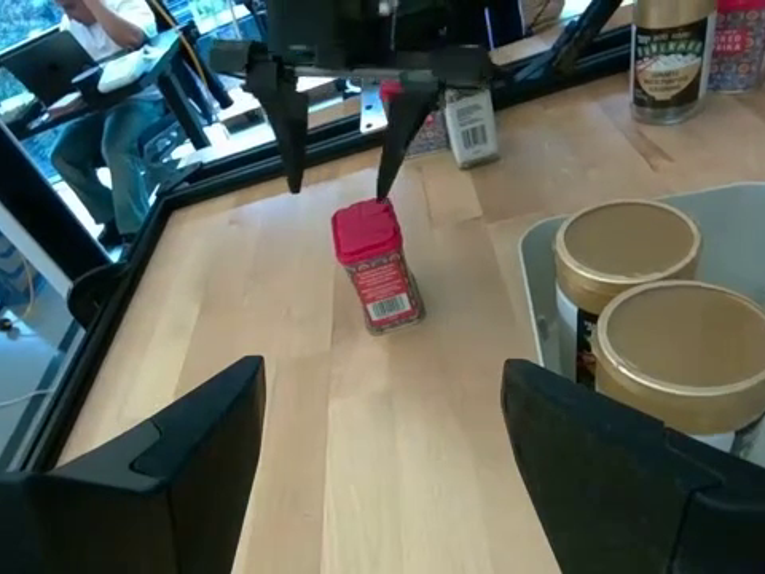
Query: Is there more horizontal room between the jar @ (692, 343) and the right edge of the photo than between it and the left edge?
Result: No.
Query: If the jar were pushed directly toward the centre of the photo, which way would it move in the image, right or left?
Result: Left.
